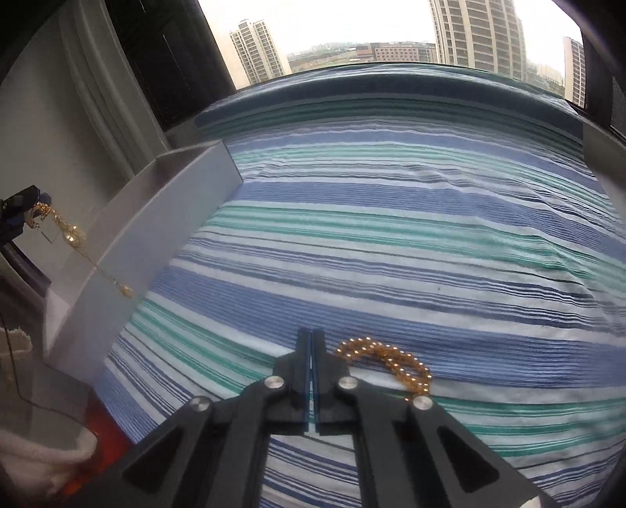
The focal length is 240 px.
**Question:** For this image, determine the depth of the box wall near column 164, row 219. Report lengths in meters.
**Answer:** 0.33

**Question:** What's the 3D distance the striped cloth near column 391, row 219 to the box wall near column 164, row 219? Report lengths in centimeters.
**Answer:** 34

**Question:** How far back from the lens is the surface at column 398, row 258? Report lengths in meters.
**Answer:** 0.25

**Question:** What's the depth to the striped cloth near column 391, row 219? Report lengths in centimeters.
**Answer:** 29

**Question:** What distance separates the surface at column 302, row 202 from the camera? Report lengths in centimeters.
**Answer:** 35

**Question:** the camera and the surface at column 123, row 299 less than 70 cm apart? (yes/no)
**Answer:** yes

